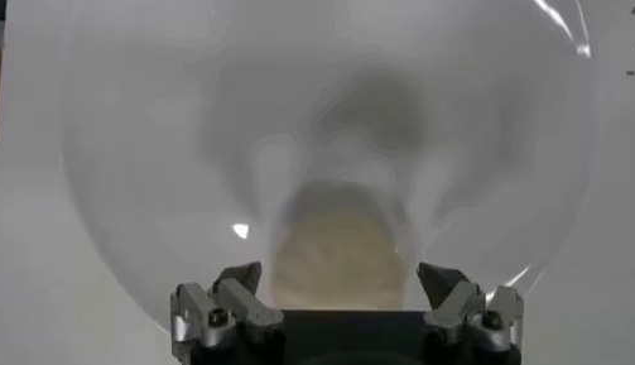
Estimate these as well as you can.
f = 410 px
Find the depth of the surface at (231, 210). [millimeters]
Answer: Estimated at 262 millimeters.
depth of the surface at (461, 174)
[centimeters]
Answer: It's 26.2 centimeters away.
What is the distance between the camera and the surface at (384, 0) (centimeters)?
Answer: The depth is 24.8 centimeters.
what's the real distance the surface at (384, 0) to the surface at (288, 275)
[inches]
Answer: About 7.2 inches.
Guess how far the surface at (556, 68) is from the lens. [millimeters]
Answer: Maybe 249 millimeters.
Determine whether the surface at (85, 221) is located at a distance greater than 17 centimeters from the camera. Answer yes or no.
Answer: yes
